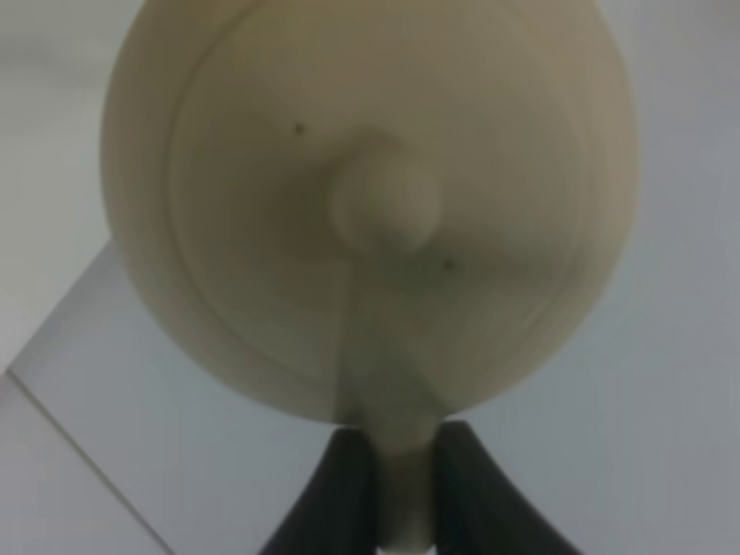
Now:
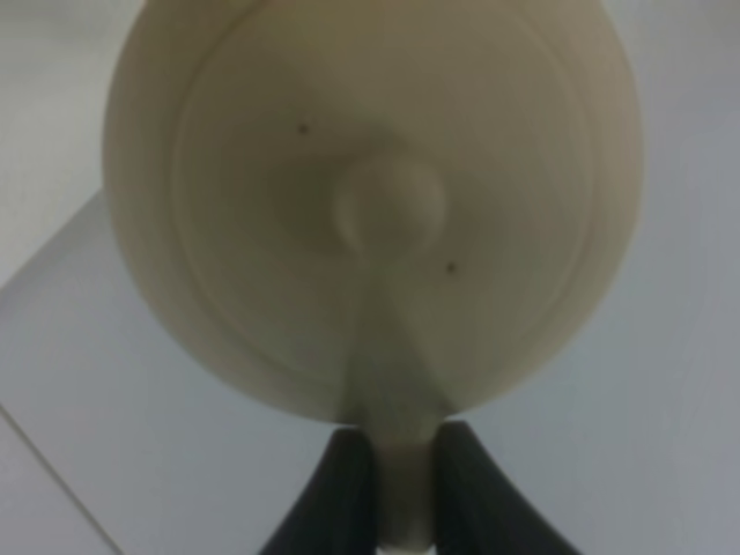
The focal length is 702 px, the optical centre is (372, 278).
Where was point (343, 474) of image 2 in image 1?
on the gripper
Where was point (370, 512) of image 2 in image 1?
on the gripper
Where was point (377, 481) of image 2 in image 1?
on the gripper
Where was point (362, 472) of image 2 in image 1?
on the gripper
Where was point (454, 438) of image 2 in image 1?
on the gripper
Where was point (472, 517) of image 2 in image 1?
on the gripper
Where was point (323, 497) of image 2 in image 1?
on the gripper
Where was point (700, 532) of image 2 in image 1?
out of view
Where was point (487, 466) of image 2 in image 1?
on the gripper
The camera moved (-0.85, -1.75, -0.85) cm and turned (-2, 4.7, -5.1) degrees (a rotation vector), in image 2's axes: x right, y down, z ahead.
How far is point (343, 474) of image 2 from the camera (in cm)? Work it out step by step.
Same point in image 1: it moves with the camera, so can't triangulate
Estimated depth ~ 9.8 cm
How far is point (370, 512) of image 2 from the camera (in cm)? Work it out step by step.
Same point in image 1: it moves with the camera, so can't triangulate
Estimated depth ~ 10.1 cm
